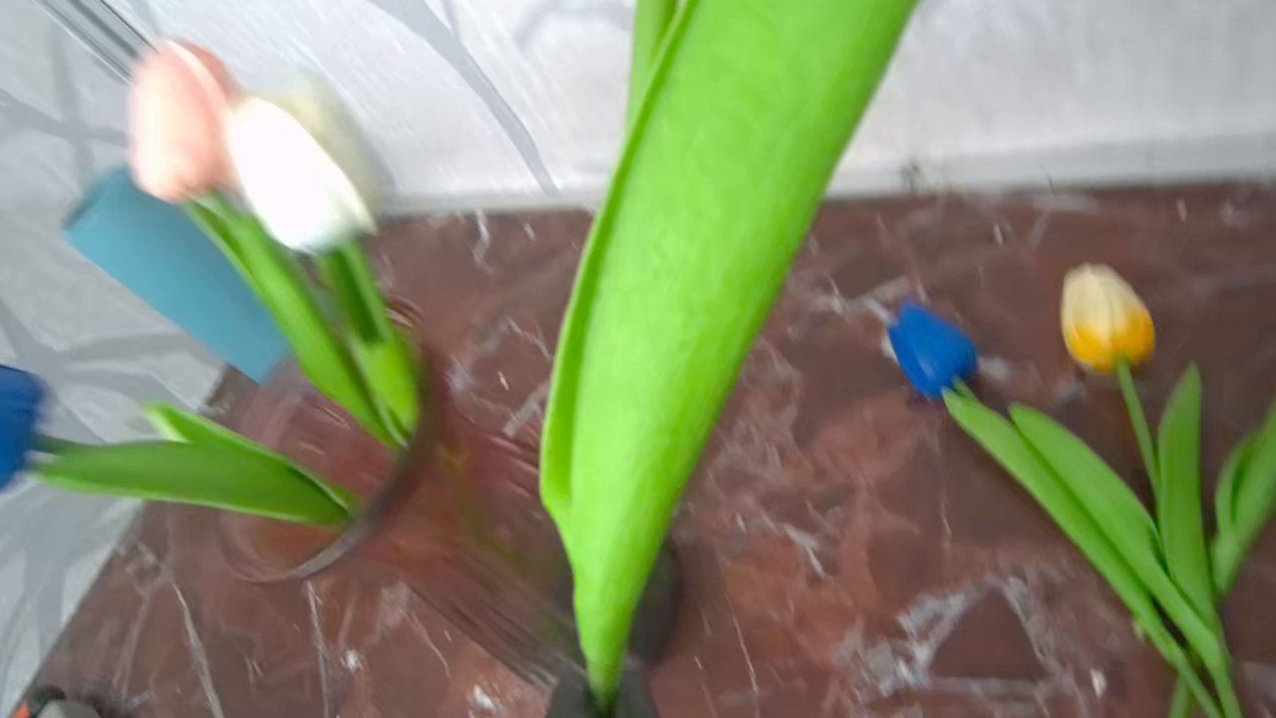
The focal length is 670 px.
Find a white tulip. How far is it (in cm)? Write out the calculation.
Location: (309, 174)
Endpoints: (242, 192), (362, 139)
Span in the image = √((362 − 242)² + (192 − 139)²) = 131 px
Real span ≈ 3.4 cm
Distance from the camera = focal length × real span / span in the image = 670 × 3.4 / 131 = 17.4 cm
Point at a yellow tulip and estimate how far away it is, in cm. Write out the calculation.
Location: (1107, 314)
Endpoints: (1090, 265), (1117, 364)
Span in the image = √((1117 − 1090)² + (364 − 265)²) = 103 px
Real span ≈ 4.6 cm
Distance from the camera = focal length × real span / span in the image = 670 × 4.6 / 103 = 29.9 cm
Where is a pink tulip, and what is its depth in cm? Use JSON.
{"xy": [182, 82], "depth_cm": 20.5}
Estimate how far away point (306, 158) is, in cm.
17.7
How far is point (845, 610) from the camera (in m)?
0.323
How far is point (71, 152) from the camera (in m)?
0.683
